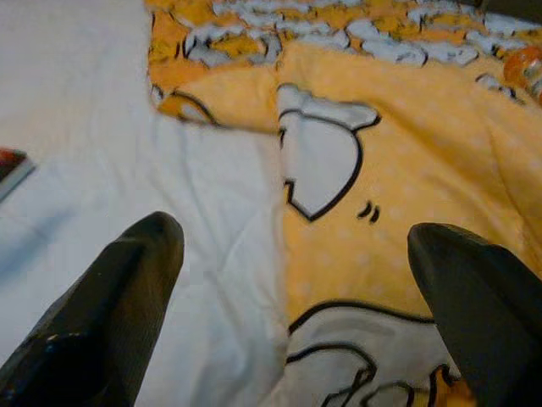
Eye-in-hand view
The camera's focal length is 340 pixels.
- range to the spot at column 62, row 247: 0.276m
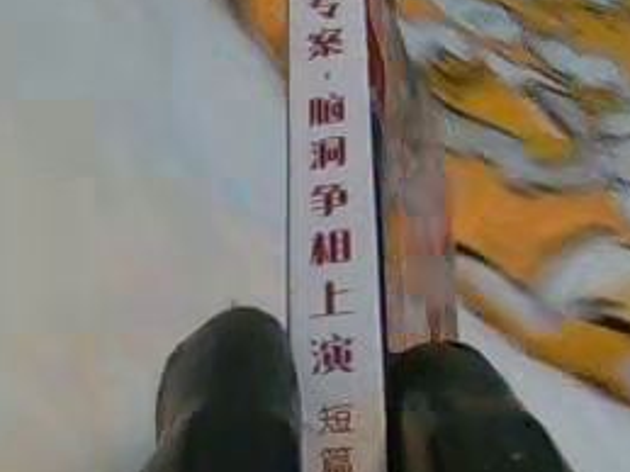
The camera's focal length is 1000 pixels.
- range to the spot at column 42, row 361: 0.298m
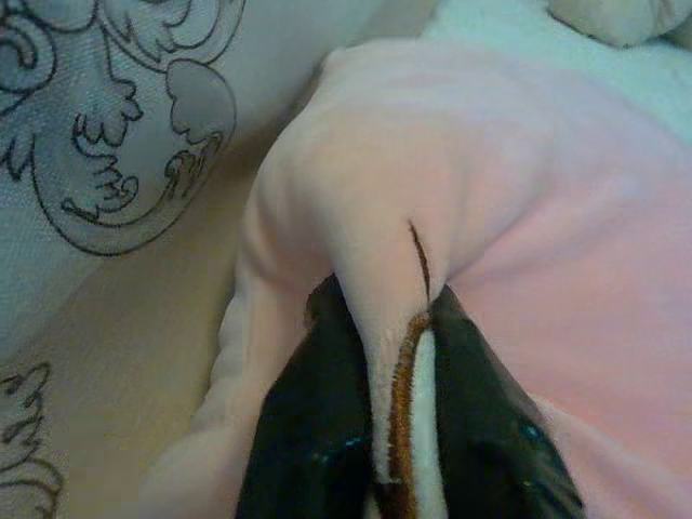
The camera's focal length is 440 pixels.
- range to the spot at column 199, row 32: 0.157m
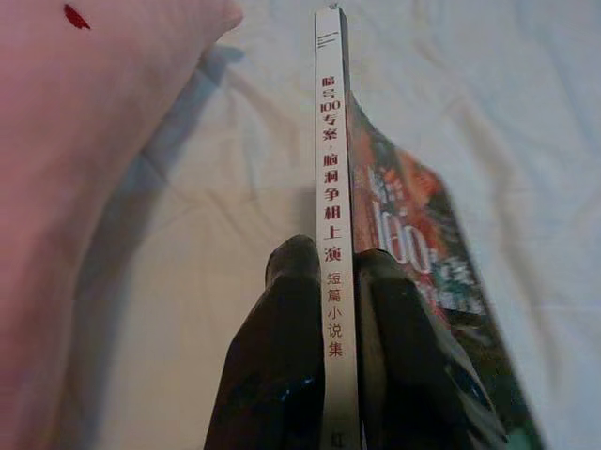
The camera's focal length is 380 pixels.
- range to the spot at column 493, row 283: 0.205m
